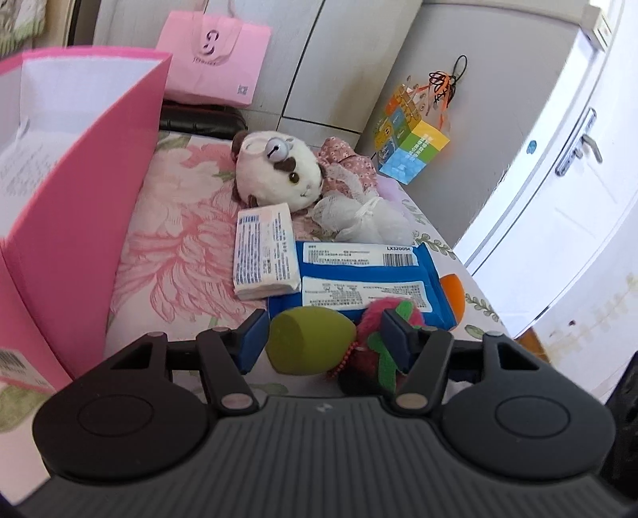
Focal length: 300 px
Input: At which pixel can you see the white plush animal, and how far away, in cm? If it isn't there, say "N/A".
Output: (275, 175), 23.3 cm
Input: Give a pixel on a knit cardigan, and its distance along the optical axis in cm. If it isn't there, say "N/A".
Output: N/A
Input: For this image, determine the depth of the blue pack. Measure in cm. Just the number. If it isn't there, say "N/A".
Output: 21.3
